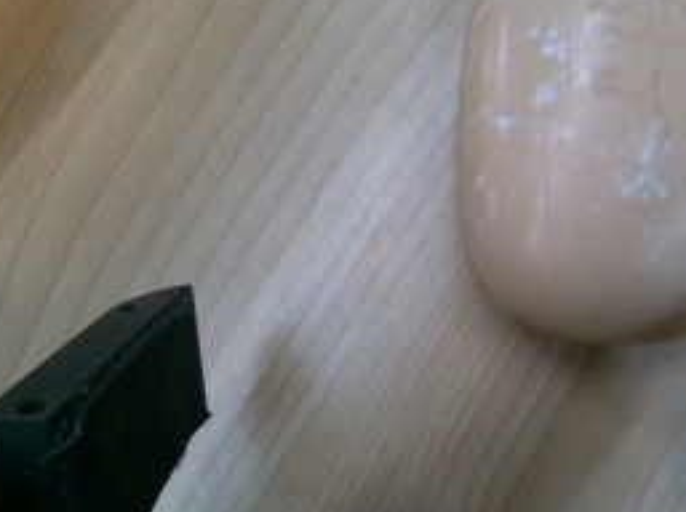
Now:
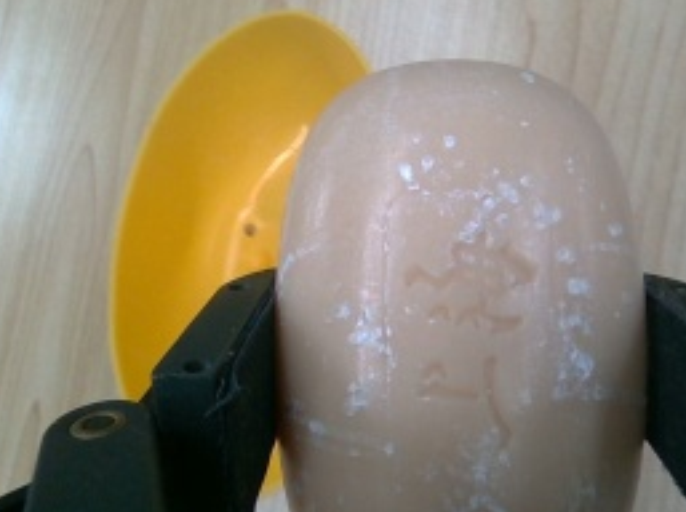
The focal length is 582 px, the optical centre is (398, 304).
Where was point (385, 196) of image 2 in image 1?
moved
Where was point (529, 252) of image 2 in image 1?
moved
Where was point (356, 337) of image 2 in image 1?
moved
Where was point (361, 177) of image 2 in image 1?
out of view
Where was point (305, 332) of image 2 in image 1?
moved
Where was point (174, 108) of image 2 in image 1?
out of view
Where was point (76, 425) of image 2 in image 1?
on the gripper
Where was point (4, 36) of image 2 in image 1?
out of view
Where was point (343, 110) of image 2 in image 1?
out of view
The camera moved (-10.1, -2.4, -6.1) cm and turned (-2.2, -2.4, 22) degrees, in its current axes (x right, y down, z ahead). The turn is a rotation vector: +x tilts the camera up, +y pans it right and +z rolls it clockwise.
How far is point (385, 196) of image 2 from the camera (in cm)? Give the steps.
Match in image 1: it moved, so can't triangulate
Depth ≈ 7.3 cm
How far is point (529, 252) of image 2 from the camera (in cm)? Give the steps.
Match in image 1: it moved, so can't triangulate
Depth ≈ 7.1 cm
